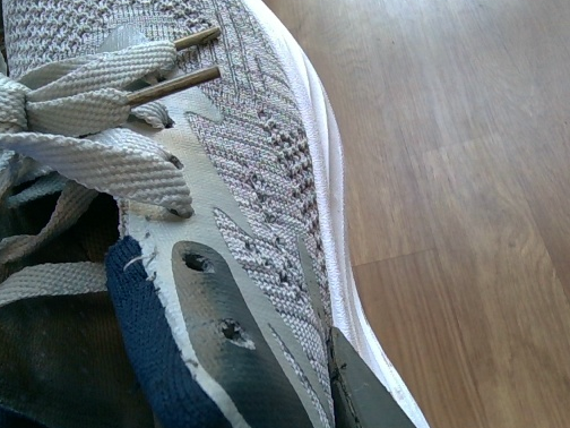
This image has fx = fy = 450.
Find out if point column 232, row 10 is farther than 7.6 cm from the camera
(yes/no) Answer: Yes.
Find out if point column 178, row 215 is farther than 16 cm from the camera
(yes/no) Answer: No.
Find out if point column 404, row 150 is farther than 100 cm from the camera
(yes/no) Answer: No.
